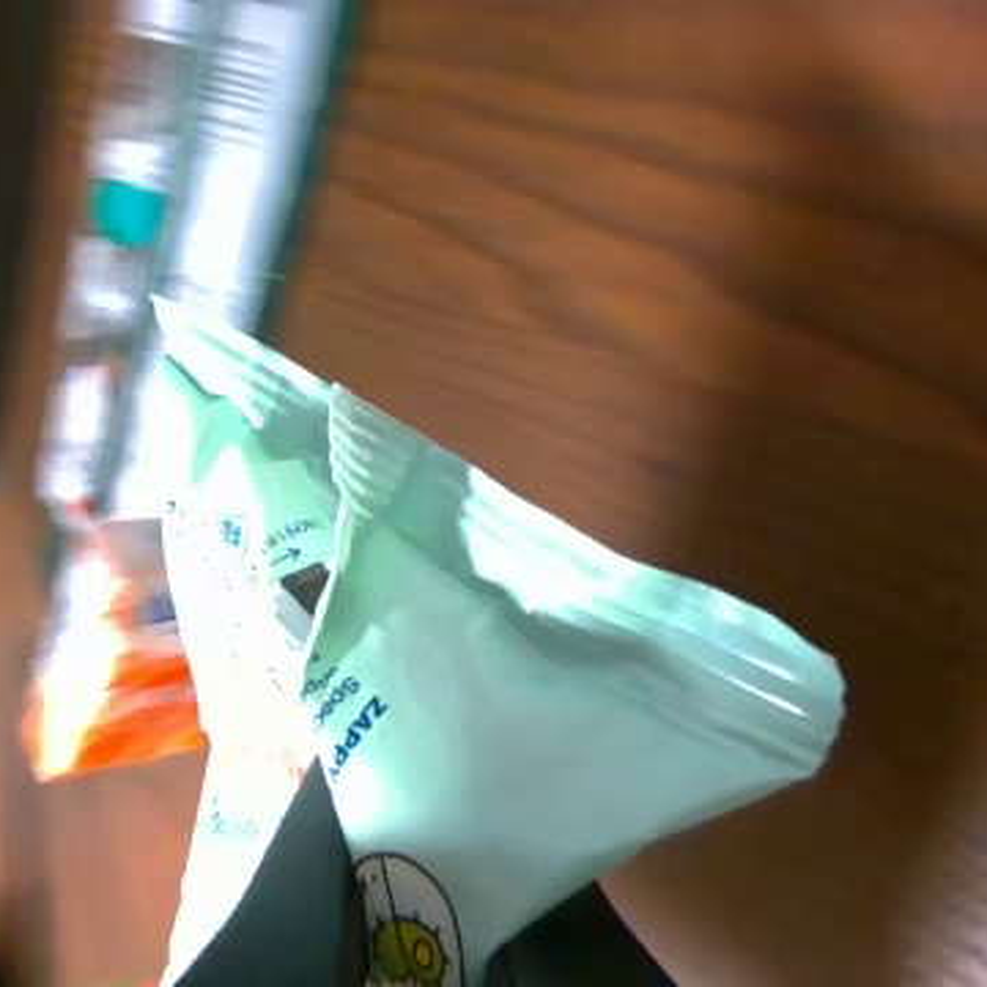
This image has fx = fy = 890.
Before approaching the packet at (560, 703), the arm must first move 13 millimetres right and 23 millimetres up.
